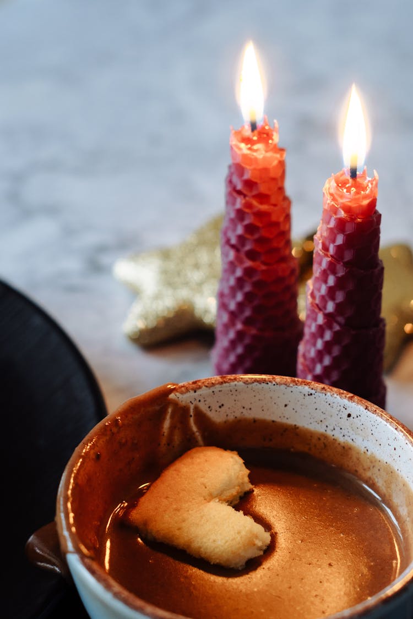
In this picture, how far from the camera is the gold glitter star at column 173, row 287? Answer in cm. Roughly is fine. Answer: Around 52 cm
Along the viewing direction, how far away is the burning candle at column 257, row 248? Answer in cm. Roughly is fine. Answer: Around 43 cm
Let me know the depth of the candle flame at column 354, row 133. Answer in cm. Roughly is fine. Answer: Around 40 cm
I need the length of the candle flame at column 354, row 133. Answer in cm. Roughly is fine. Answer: Around 3 cm
